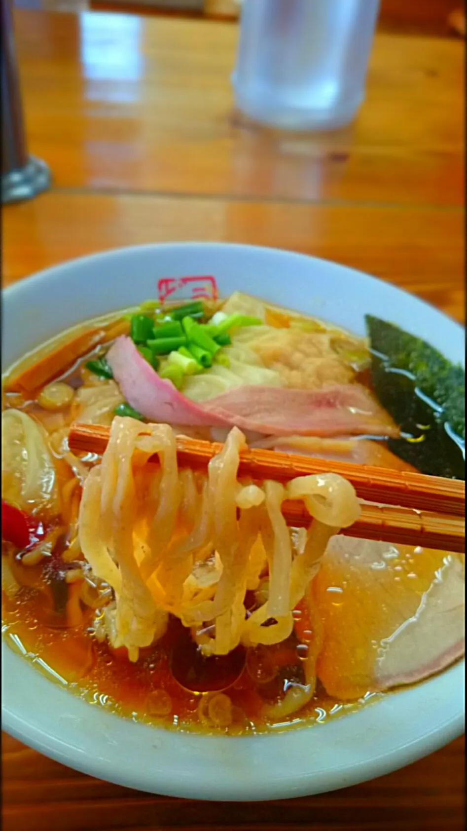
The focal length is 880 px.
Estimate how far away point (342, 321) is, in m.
0.391
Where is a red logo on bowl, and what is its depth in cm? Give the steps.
Pixel: (187, 288)
Endpoints: (157, 288), (216, 287)
Size in the image = √((216 - 157)² + (288 - 287)²) = 59 px
Actual size ≈ 2.6 cm
Distance = focal length · actual size / size in the image = 880 · 2.6 / 59 = 38.8 cm
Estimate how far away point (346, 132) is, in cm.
56.1
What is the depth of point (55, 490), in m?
0.311
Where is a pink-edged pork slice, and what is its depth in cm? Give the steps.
Pixel: (249, 403)
Endpoints: (115, 378), (396, 428)
Size in the image = √((396 - 115)² + (428 - 378)²) = 285 px
Actual size ≈ 11.1 cm
Distance = focal length · actual size / size in the image = 880 · 11.1 / 285 = 34.3 cm
